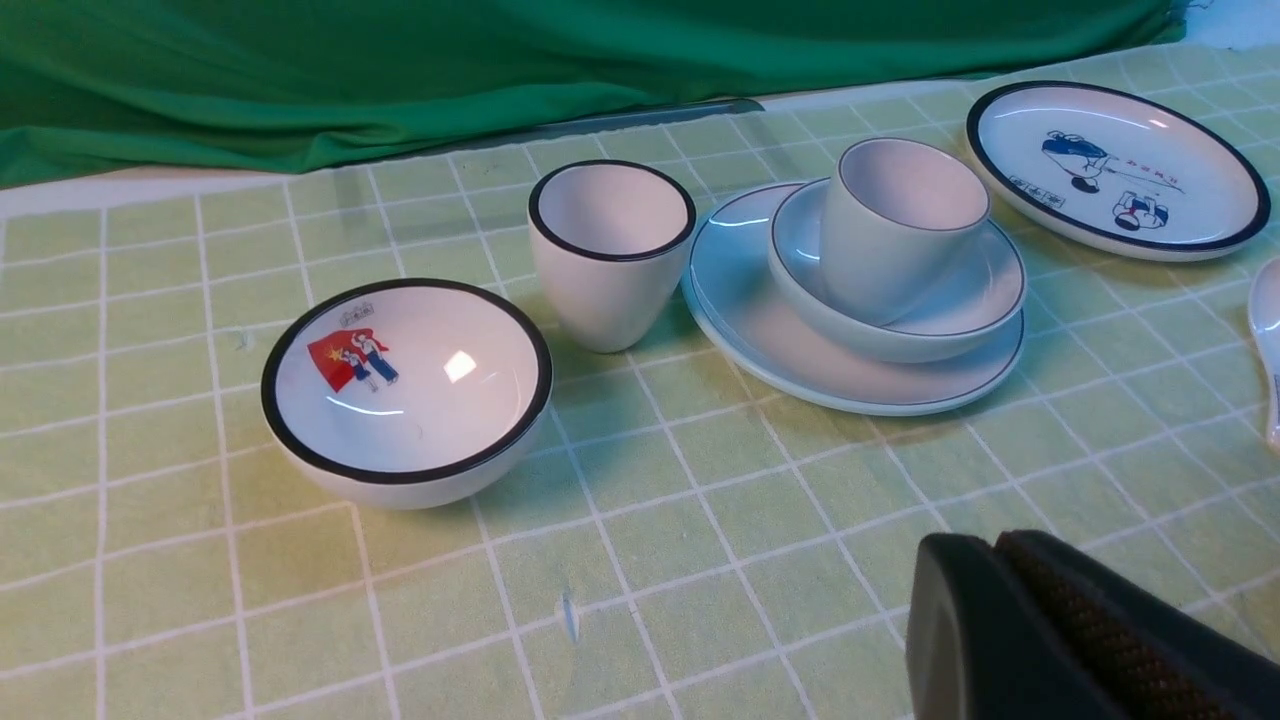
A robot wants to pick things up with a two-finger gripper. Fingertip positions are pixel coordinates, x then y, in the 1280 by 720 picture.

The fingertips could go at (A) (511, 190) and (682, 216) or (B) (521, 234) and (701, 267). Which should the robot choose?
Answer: B

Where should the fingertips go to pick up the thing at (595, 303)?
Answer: [[513, 251], [702, 267]]

